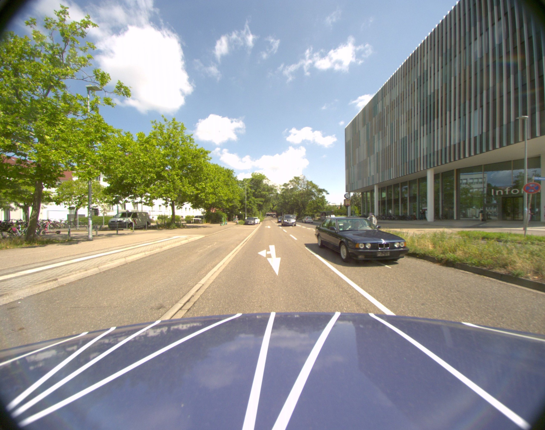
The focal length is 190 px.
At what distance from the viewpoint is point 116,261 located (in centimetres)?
637

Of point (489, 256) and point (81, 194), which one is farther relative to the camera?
point (81, 194)

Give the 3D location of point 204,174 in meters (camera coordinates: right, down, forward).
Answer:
(-8.70, -5.43, 24.17)

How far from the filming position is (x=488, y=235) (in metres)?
12.5

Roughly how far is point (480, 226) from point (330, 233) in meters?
23.1

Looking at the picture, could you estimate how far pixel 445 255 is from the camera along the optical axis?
17.9 feet

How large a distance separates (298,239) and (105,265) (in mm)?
9671

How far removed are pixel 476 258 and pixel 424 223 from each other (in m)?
28.0

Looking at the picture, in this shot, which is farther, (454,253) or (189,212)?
(189,212)

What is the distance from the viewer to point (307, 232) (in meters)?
17.5

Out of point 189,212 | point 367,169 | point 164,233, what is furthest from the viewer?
point 189,212

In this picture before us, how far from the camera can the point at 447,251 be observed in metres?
5.53

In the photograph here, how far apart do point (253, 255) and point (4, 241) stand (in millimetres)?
11080

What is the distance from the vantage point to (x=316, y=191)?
2709 inches

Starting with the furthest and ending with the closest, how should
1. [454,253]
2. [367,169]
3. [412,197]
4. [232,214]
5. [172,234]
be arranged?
[232,214] → [367,169] → [412,197] → [172,234] → [454,253]

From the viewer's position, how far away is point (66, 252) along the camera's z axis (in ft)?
25.6

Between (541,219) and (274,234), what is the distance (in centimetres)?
3169

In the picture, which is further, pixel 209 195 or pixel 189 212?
pixel 189 212

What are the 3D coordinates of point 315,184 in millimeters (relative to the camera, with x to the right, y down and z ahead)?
(14363, -11172, 66222)

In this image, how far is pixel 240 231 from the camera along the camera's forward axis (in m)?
20.6

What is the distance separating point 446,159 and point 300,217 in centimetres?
4724

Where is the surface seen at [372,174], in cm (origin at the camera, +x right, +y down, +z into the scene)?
(2264, -975, 4402)

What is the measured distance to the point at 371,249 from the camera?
226 inches
